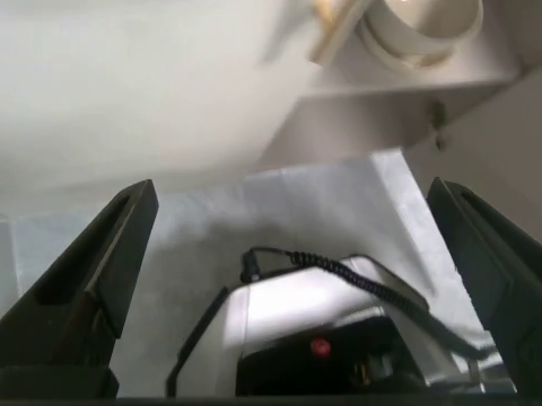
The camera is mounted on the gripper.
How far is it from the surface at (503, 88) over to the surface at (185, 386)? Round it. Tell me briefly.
68 cm or so.
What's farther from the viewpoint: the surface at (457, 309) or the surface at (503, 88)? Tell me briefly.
I think the surface at (457, 309).
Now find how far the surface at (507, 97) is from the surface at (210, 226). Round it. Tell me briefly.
About 58 cm apart.
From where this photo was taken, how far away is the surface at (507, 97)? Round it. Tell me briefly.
About 60 cm from the camera.
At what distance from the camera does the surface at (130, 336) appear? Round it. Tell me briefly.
It's roughly 68 cm from the lens.
